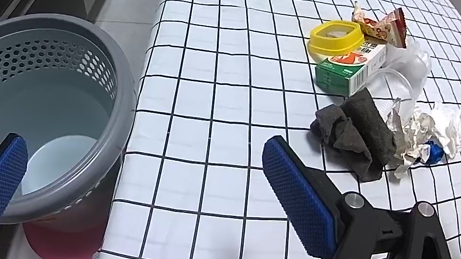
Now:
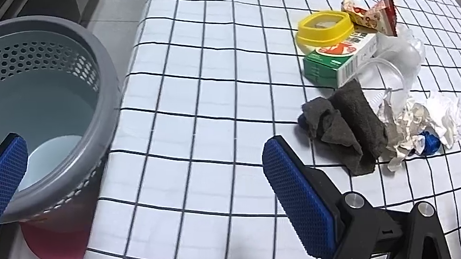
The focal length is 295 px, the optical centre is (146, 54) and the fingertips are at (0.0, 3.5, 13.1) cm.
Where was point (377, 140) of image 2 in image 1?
[386, 148]
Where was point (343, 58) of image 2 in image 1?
[354, 68]
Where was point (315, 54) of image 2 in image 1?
[328, 63]
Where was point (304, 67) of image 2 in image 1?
[316, 75]
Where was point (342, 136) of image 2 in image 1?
[353, 143]
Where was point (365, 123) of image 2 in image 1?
[375, 131]
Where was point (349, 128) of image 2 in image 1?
[360, 136]
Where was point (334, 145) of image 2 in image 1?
[346, 152]
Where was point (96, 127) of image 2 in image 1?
[114, 128]
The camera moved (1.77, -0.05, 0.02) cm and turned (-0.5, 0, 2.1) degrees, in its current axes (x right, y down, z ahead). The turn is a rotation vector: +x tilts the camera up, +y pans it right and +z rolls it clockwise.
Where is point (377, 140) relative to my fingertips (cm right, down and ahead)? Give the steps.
In image 1: (386, 148)
Lens distortion: too large to triangulate
Depth ≈ 19.0 cm
Right of the camera ≈ 20.2 cm
Down from the camera ≈ 7.5 cm
Offset = (right, down, depth) − fingertips = (20.2, 7.5, 19.0) − (0.0, 3.5, 13.1) = (20.2, 4.0, 5.9) cm
Would closing now pinch that exact spot? no
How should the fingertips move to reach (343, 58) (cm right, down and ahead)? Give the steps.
In image 1: (354, 68)
Lens distortion: too large to triangulate
Depth ≈ 25.3 cm
Right of the camera ≈ 20.2 cm
Down from the camera ≈ 0.4 cm
Offset = (right, down, depth) − fingertips = (20.2, 0.4, 25.3) − (0.0, 3.5, 13.1) = (20.2, -3.1, 12.2) cm
Would closing now pinch that exact spot? no
